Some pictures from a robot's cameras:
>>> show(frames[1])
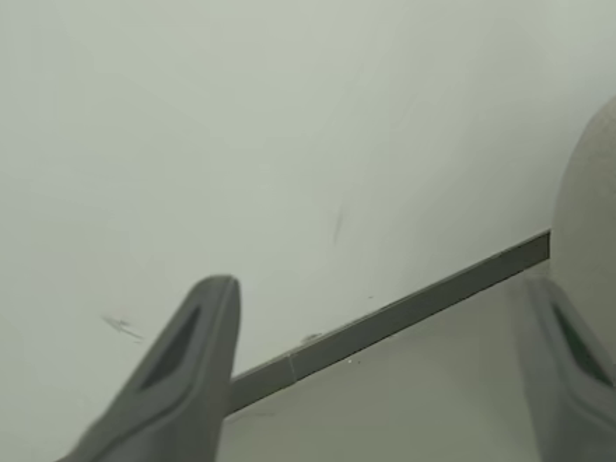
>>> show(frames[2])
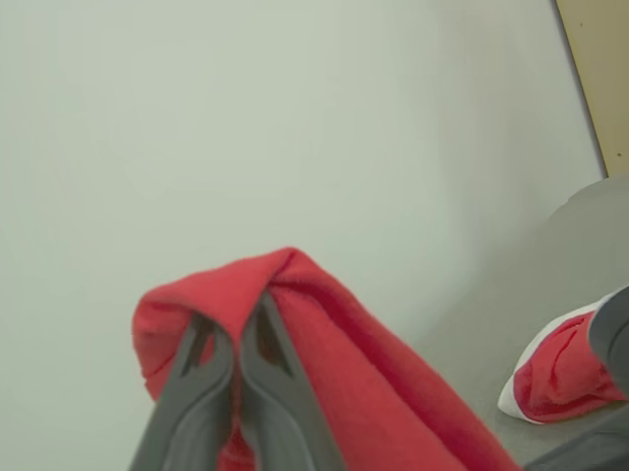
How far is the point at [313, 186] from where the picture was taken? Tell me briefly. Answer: About 1001 millimetres from the camera.
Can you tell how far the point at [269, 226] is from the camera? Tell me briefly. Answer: It's roughly 926 millimetres from the lens.
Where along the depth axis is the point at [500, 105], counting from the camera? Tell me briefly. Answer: The camera is 1432 millimetres from the point at [500, 105].
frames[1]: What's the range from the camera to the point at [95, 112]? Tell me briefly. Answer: The point at [95, 112] sits about 669 millimetres away.
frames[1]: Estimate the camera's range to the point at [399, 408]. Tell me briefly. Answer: The camera is 824 millimetres from the point at [399, 408].
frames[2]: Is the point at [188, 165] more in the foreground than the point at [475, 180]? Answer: yes
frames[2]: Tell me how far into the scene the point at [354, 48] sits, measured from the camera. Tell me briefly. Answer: I'd estimate 1108 millimetres.
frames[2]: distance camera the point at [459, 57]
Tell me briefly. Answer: 1341 millimetres, roughly.
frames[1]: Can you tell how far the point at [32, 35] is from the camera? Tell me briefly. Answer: About 623 millimetres.
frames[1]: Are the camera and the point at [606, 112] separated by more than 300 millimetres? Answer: yes
